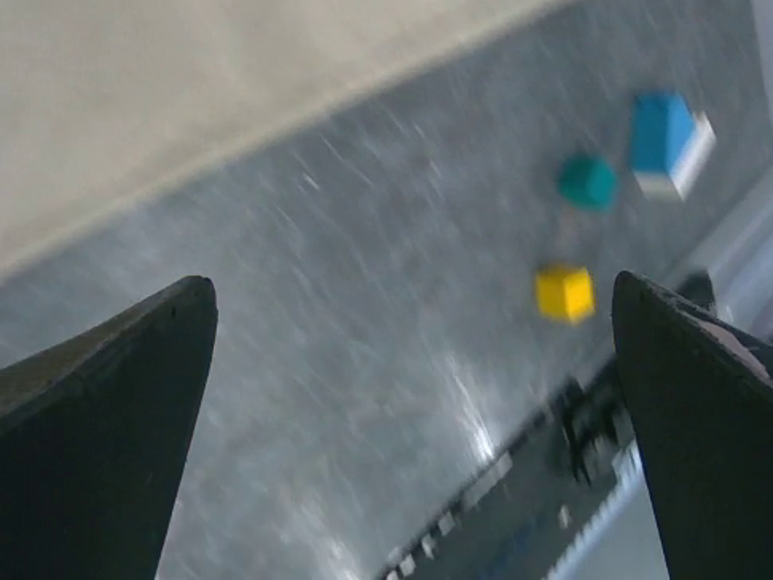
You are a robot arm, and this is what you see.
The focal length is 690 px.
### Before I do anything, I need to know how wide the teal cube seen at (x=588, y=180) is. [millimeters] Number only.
38

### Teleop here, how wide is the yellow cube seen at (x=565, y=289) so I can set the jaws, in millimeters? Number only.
37

